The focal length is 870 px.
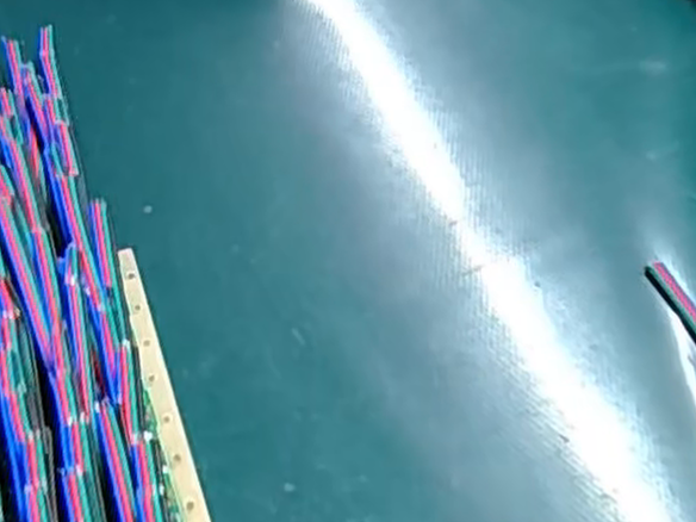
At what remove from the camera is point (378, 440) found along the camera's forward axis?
0.820ft

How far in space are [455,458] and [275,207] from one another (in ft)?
0.32

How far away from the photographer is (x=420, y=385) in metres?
0.26

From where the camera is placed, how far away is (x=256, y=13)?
13.28 inches

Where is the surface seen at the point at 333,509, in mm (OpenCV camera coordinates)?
(-4, 64, 242)

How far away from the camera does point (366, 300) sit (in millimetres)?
269

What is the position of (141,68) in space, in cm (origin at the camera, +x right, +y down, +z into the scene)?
(-7.8, -7.3, 32.3)

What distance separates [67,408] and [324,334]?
3.06 inches

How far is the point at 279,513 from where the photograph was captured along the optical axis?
24.2cm

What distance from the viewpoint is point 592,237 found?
27.8cm

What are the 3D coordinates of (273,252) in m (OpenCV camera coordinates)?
(-0.024, -0.004, 0.279)

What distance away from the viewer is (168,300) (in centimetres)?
27.2

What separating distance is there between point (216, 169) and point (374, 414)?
0.10 meters

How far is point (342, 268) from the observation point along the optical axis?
275 millimetres

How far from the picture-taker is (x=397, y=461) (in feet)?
0.81

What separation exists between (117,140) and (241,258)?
6.6 centimetres

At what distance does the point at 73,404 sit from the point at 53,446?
1.1 centimetres
